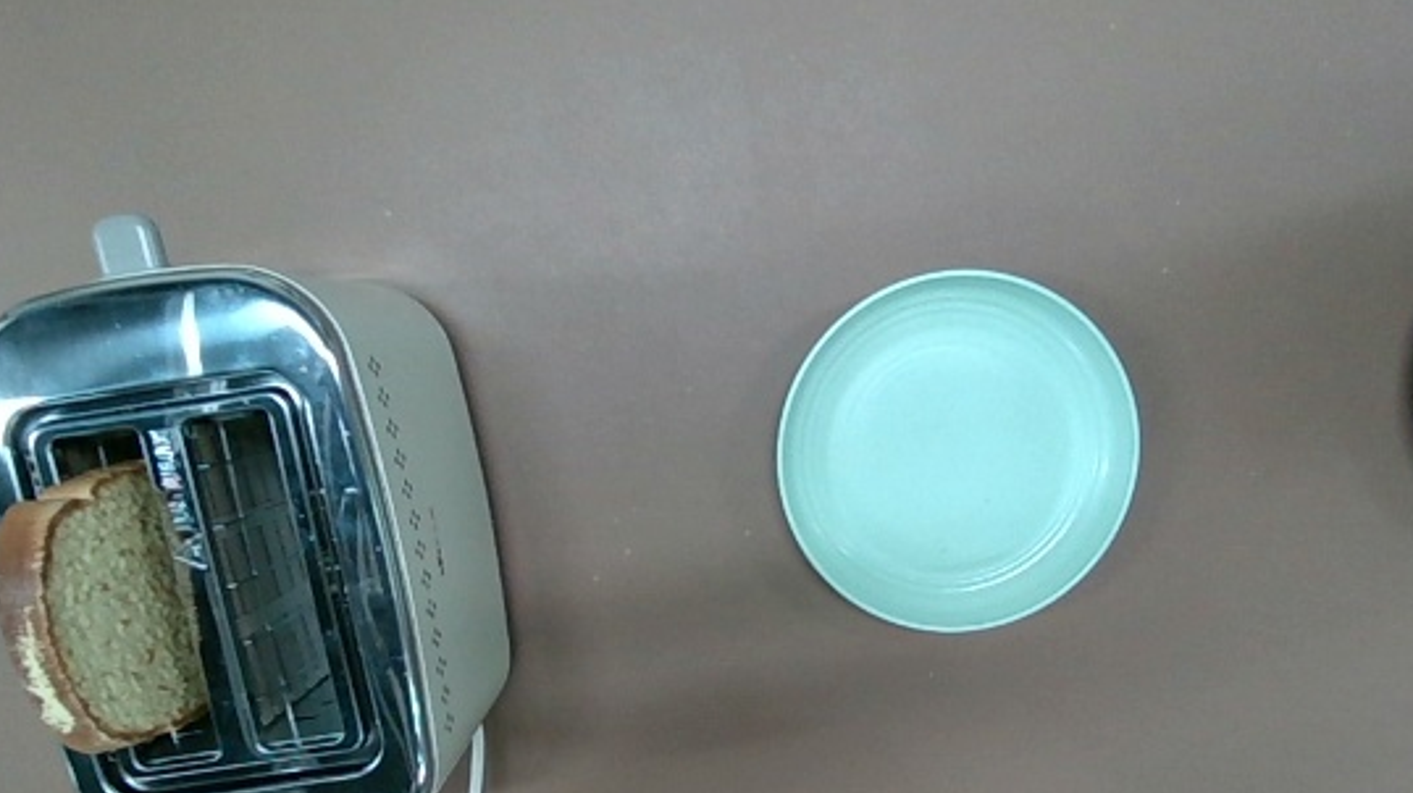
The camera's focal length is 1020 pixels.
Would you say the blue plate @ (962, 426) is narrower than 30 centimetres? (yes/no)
yes
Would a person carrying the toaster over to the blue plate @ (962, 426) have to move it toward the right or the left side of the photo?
right
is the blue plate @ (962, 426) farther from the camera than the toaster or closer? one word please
farther
